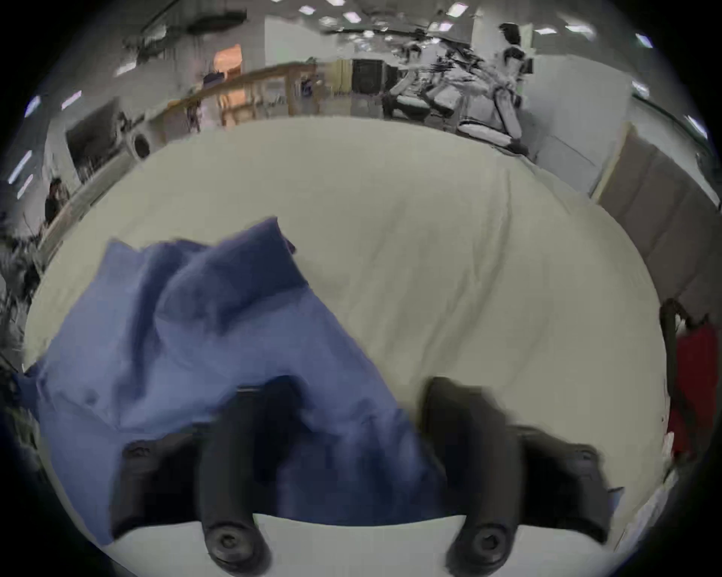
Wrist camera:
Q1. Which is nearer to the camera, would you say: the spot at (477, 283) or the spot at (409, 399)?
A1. The spot at (409, 399).

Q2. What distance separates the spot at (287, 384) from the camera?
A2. Around 98 mm.

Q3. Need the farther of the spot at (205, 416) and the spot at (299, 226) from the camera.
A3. The spot at (299, 226).

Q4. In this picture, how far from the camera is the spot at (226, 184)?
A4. Around 262 mm.

